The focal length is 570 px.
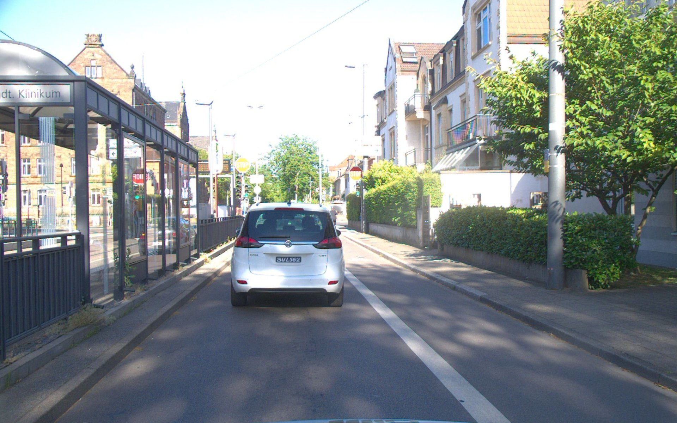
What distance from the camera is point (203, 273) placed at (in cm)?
1256

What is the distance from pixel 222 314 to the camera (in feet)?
27.4

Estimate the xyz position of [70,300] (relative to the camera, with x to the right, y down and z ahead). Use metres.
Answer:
(-2.93, 0.94, 6.11)

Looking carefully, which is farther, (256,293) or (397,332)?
(256,293)

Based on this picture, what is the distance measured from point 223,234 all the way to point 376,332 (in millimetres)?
13950

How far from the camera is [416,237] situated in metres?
22.2

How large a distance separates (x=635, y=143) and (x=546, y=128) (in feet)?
5.53

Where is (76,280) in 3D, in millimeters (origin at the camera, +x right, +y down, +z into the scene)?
(-2986, 768, 6354)

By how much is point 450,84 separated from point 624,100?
2505 cm

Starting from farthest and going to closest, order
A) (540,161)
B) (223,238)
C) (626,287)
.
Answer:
(223,238), (540,161), (626,287)

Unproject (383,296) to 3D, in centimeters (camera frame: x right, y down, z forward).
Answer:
(71, 153, 1028)

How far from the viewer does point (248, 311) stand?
8.52 m

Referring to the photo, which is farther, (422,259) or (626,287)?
(422,259)

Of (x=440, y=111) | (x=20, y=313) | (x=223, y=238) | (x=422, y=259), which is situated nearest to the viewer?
(x=20, y=313)

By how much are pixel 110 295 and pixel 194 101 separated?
51.6 ft

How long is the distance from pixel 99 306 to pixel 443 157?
2939 centimetres

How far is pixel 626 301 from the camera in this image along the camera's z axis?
844 centimetres

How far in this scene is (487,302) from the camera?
9770 millimetres

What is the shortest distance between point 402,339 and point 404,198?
17.0 metres

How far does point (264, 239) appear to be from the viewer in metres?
8.29

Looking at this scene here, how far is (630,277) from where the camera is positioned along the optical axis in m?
11.0

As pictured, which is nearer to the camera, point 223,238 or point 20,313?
point 20,313

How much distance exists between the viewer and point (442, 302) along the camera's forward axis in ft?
31.9
